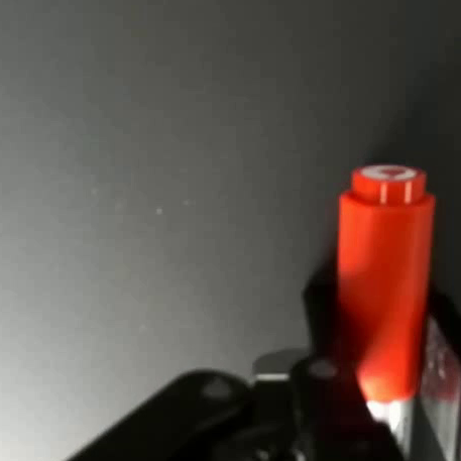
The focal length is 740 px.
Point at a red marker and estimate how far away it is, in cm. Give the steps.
Position in the image: (385, 206)
Opposite edges: (376, 401), (389, 166)
Apparent size = √((389 - 376)² + (401 - 166)²) = 235 px
Actual size ≈ 5.1 cm
Distance from the camera = focal length × actual size / apparent size = 740 × 5.1 / 235 = 16.1 cm
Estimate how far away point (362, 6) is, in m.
0.149
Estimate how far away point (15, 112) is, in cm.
15.4
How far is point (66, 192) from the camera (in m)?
0.160
